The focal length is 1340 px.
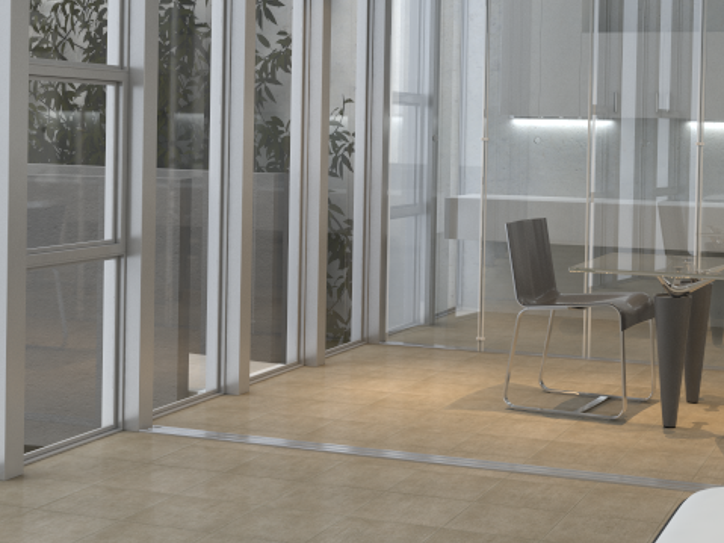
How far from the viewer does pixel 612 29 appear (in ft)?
25.9

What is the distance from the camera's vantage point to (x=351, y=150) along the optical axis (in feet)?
27.4

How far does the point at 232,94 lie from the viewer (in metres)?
6.85

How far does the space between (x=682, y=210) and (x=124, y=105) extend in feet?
11.3

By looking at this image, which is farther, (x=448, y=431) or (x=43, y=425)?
(x=448, y=431)

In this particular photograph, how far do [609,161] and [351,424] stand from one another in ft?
8.63

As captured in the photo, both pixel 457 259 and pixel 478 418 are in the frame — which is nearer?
pixel 478 418

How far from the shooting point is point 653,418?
649 centimetres

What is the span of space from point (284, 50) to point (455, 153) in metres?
1.43

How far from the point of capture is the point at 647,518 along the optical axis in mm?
4822

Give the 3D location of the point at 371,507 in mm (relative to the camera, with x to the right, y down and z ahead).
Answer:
(37, 851, 4958)

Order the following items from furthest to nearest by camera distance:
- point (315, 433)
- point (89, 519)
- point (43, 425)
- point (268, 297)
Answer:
point (268, 297)
point (315, 433)
point (43, 425)
point (89, 519)

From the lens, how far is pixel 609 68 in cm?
791

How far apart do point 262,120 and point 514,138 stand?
1.73m

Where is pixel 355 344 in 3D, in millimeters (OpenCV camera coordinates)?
(-33, 455, 8590)

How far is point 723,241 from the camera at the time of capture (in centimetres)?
771

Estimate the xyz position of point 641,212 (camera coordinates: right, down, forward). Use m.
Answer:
(1.67, -0.35, 7.90)

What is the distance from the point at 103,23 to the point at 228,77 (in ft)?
3.49

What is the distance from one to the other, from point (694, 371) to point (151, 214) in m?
2.83

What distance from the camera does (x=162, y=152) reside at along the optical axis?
6.38 meters

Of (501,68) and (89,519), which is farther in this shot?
(501,68)

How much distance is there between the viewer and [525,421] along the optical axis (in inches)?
252

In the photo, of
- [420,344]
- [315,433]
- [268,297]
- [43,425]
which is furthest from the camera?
[420,344]
